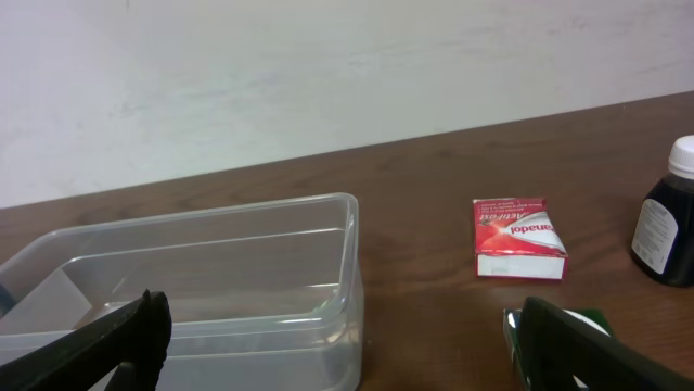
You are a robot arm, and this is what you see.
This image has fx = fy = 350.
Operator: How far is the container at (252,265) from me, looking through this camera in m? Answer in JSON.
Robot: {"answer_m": 0.334}
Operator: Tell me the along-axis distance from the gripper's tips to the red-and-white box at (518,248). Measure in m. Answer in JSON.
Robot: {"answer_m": 0.179}
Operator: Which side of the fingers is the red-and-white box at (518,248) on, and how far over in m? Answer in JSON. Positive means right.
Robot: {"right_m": 0.146}
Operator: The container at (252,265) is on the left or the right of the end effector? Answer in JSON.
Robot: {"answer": "left"}
